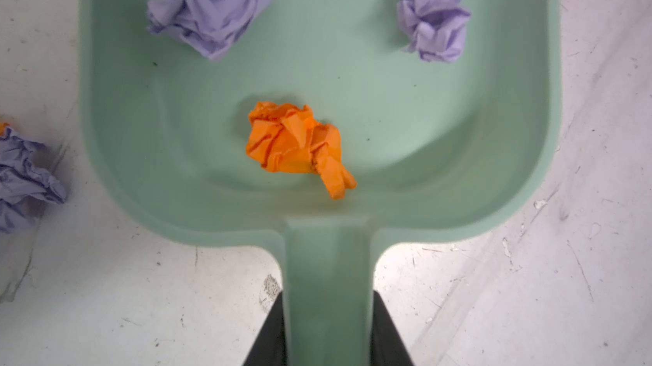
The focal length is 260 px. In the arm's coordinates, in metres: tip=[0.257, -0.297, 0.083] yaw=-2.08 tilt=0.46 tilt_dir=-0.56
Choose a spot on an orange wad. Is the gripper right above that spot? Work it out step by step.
Orange wad: pixel (294, 143)
Going straight down, the gripper lands at: (328, 310)
Offset right in the picture ≈ -0.013 m
Offset up in the picture ≈ 0.056 m
Picture right, in the arm's axes = (cos(yaw), sin(yaw)) = (cos(-2.08), sin(-2.08)) = (-0.487, -0.873)
Picture up, in the arm's axes = (-sin(yaw), cos(yaw)) = (0.873, -0.487)
Move = offset right * picture right + offset up * picture up = -0.013 * (-0.487, -0.873) + 0.056 * (0.873, -0.487) = (0.055, -0.016) m
Target = tip + move = (0.257, -0.297) + (0.055, -0.016) = (0.312, -0.313) m
Distance to move = sqrt(0.055^2 + (-0.016)^2) = 0.057 m
Lined up (within 0.02 m)? 0.057 >= 0.02, so no
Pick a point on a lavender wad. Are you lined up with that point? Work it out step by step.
Lavender wad: pixel (206, 2)
Going straight down, the gripper lands at: (328, 310)
Offset right in the picture ≈ -0.044 m
Offset up in the picture ≈ 0.104 m
Picture right, in the arm's axes = (cos(yaw), sin(yaw)) = (cos(-2.08), sin(-2.08)) = (-0.487, -0.873)
Picture up, in the arm's axes = (-sin(yaw), cos(yaw)) = (0.873, -0.487)
Move = offset right * picture right + offset up * picture up = -0.044 * (-0.487, -0.873) + 0.104 * (0.873, -0.487) = (0.112, -0.012) m
Target = tip + move = (0.257, -0.297) + (0.112, -0.012) = (0.369, -0.309) m
Distance to move = sqrt(0.112^2 + (-0.012)^2) = 0.113 m
Lined up (within 0.02 m)? 0.113 >= 0.02, so no
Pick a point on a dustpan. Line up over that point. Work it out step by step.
Dustpan: pixel (327, 62)
Going straight down, the gripper lands at: (328, 310)
Offset right in the picture ≈ 0.000 m
Offset up in the picture ≈ 0.087 m
Picture right, in the arm's axes = (cos(yaw), sin(yaw)) = (cos(-2.08), sin(-2.08)) = (-0.487, -0.873)
Picture up, in the arm's axes = (-sin(yaw), cos(yaw)) = (0.873, -0.487)
Move = offset right * picture right + offset up * picture up = 0.000 * (-0.487, -0.873) + 0.087 * (0.873, -0.487) = (0.076, -0.042) m
Target = tip + move = (0.257, -0.297) + (0.076, -0.042) = (0.333, -0.339) m
Distance to move = sqrt(0.076^2 + (-0.042)^2) = 0.087 m
Lined up already (within 0.02 m)? 0.087 >= 0.02, so no
